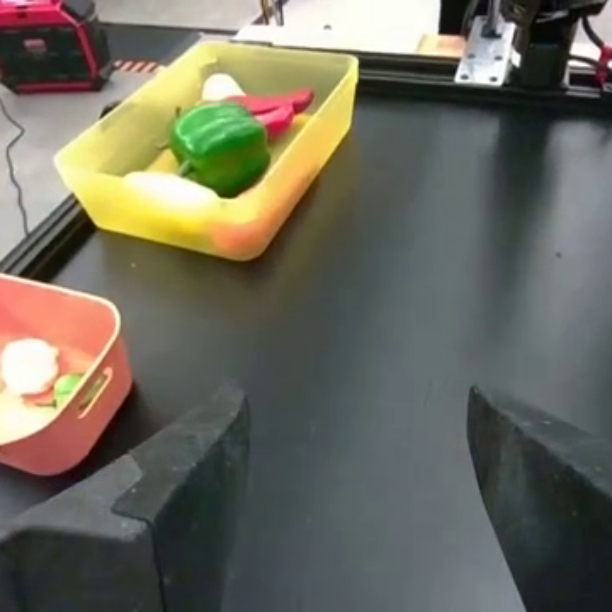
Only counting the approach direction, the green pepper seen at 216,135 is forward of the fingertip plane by 38 cm.
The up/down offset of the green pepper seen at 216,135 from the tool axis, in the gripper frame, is 4 cm up.
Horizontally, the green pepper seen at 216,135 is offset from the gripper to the left.
